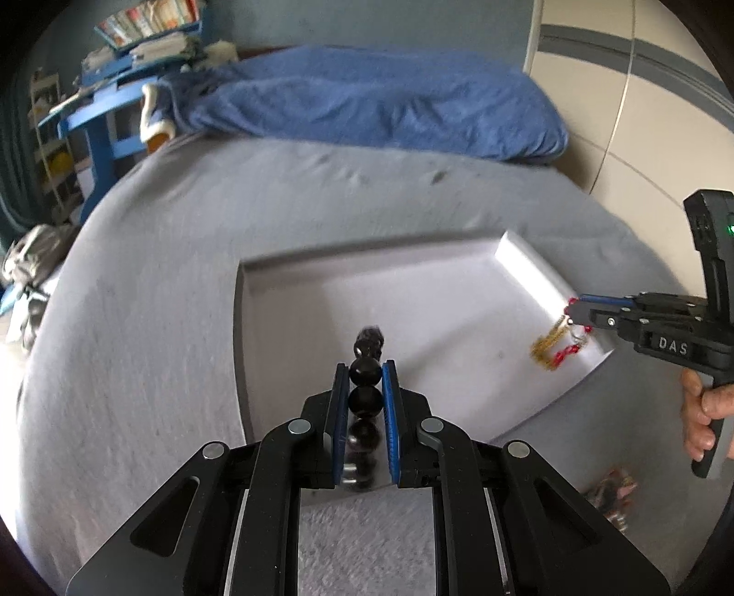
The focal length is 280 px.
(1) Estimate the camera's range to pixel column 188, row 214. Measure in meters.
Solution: 0.332
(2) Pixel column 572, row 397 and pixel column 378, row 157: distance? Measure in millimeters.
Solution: 602
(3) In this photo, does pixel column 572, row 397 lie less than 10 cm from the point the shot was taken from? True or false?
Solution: false
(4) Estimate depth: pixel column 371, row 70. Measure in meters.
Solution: 0.708
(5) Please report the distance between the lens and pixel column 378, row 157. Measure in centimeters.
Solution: 59.3
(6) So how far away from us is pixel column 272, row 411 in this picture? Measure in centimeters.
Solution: 16.5
